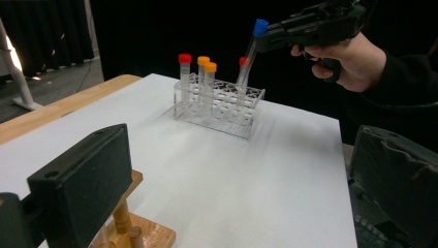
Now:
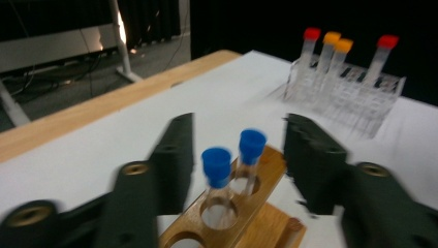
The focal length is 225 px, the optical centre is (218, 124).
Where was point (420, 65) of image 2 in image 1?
[297, 75]
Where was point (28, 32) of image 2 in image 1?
out of view
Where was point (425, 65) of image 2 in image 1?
[300, 75]
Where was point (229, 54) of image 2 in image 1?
[130, 78]
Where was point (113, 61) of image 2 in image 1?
[8, 91]
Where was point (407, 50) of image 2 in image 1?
[287, 63]
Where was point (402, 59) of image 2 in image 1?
[285, 71]
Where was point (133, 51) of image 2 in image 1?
[37, 78]
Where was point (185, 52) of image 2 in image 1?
[101, 75]
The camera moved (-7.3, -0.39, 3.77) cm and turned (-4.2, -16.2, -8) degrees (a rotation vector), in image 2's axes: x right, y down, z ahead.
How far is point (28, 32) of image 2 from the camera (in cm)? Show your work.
Same point in image 1: out of view, so can't triangulate
Depth by eye ≈ 150.5 cm
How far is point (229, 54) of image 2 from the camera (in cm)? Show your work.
Same point in image 1: (130, 78)
Lens distortion: small
Without the rotation = (130, 78) rotated by (4.2, 16.2, 8) degrees = (204, 57)
Disparity in x = 204 − 229 = -25 px
Pixels from centre = 204 − 218 = -14 px
Depth = (focal length × move right − pixels from centre × move ahead) ÷ disparity = (225 × (-7.3) − (-14) × 3.77) ÷ (-25) = (-1642.5 − (-52.78)) ÷ (-25) = -1589.72 ÷ (-25) = 63.6 cm
